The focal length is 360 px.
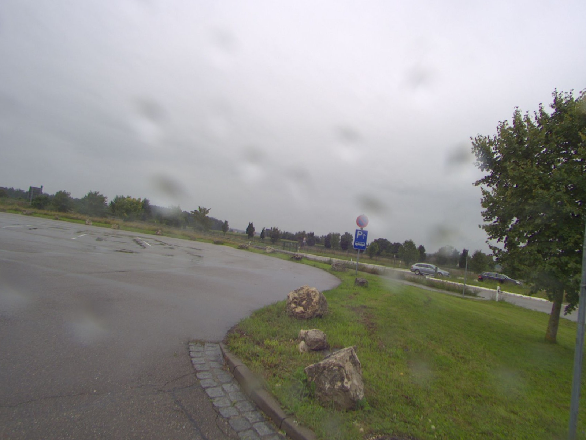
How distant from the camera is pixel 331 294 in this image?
384 inches

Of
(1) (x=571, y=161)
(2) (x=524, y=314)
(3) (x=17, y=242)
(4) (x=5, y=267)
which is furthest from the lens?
(2) (x=524, y=314)

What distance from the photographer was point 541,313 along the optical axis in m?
18.9

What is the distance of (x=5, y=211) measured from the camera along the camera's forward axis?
175ft

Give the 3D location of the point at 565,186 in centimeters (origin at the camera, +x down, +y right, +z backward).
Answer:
(-68, 568, -725)

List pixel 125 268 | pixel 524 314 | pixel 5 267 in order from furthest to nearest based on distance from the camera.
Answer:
1. pixel 524 314
2. pixel 125 268
3. pixel 5 267

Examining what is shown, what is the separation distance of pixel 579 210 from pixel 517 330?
12.4 feet

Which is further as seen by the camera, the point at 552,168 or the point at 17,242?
the point at 17,242

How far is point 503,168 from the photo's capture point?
8.13 meters

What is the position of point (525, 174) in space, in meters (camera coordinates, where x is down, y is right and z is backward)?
(-0.91, 4.82, -7.27)

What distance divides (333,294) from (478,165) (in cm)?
482

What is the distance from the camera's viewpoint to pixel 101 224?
49.4m

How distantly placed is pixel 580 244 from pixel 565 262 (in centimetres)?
189

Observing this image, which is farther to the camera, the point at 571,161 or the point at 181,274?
the point at 181,274

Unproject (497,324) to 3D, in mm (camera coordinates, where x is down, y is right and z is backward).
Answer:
(2812, 5736, -9758)

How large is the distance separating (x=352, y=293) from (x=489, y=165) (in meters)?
4.73

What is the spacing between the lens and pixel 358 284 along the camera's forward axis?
12.4 metres

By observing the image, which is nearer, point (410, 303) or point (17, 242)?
point (410, 303)

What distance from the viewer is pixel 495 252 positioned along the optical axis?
8213 millimetres

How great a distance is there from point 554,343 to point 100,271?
425 inches

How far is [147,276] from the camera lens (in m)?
8.91

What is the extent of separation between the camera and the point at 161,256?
14.3m

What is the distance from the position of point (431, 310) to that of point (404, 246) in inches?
2129
